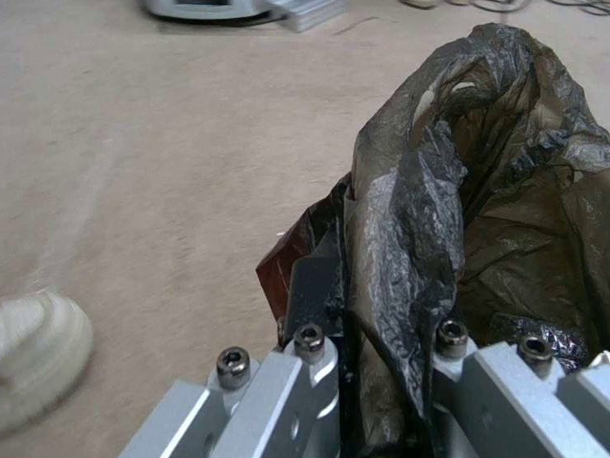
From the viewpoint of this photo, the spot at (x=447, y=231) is 116 mm away.
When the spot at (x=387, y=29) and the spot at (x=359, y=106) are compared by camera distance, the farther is the spot at (x=387, y=29).
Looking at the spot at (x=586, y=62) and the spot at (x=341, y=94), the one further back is the spot at (x=586, y=62).
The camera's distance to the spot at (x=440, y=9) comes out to 1300 mm.
